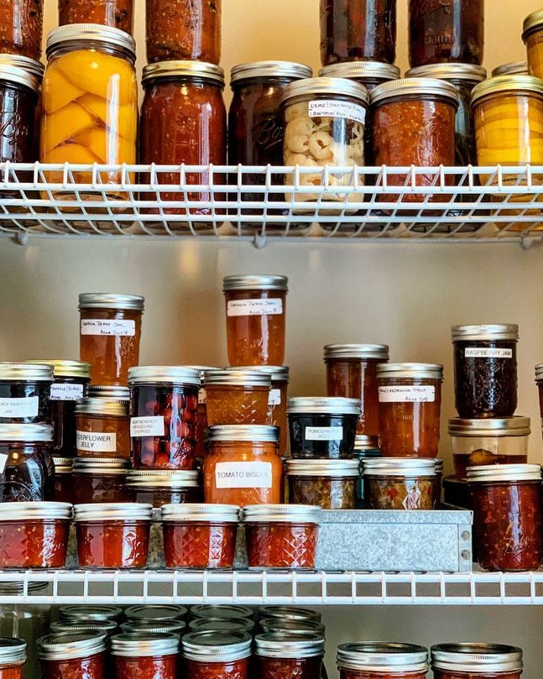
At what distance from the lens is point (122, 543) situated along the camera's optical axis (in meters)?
1.13

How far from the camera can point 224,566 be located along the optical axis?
3.73 feet

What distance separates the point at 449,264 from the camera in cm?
158

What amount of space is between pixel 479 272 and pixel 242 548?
64cm

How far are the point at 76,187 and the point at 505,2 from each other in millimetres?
829

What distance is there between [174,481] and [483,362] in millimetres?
450

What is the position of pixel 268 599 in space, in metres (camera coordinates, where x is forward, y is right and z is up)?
(1.11, 0.00, -0.29)

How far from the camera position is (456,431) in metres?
1.37

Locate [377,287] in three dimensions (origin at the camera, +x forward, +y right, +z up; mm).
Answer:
(1577, 167, 82)

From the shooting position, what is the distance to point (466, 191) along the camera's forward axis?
3.88ft

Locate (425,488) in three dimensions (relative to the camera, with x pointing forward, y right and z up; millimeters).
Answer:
(1231, 190, -184)

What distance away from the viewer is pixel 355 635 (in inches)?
59.6

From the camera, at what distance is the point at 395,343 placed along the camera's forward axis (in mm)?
1572

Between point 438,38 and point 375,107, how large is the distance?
192 millimetres

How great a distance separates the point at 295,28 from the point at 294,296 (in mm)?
430

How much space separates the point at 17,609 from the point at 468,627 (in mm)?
676

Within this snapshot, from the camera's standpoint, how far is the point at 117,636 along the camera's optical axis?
1222 mm

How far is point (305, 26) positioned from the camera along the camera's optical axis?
63.4 inches

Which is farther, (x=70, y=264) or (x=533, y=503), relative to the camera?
(x=70, y=264)

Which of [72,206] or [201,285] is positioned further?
[201,285]
